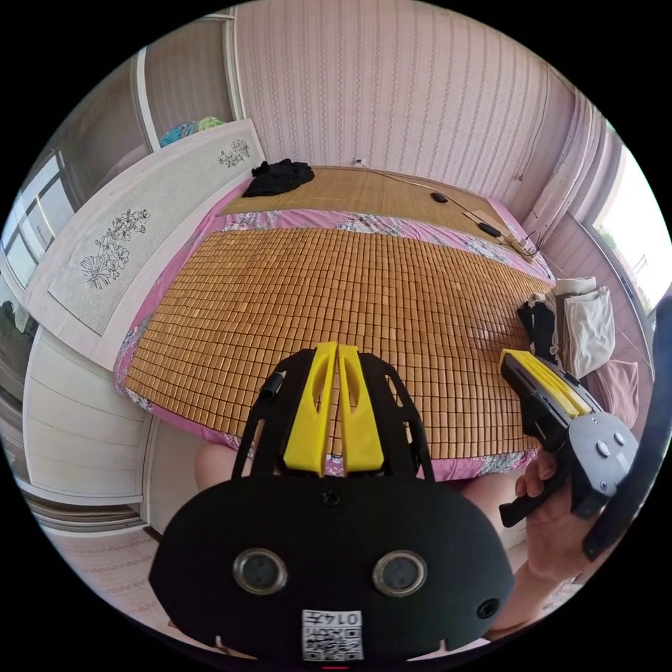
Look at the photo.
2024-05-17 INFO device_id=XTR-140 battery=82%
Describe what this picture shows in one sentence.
A fisheye view shows a hand-held gripper with yellow jaws in front of a bed covered with brown mats, with clothes lying on it and a second gripper held at the right.
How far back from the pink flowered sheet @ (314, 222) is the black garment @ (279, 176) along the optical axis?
23 centimeters
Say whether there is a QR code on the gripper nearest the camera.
Yes, there is a QR code on a white label on it.
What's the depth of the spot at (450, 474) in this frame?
42 centimeters
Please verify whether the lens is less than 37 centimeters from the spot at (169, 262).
no
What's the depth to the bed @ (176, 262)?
80 centimeters
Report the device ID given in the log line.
The device ID is XTR-140.
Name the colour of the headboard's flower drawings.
Black or dark grey
